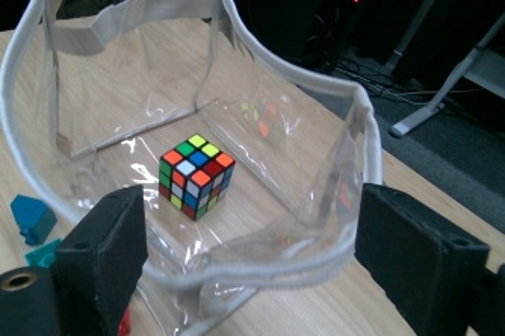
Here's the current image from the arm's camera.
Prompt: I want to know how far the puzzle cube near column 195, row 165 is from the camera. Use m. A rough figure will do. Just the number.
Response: 0.33

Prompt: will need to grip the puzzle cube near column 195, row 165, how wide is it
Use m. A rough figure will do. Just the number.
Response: 0.08

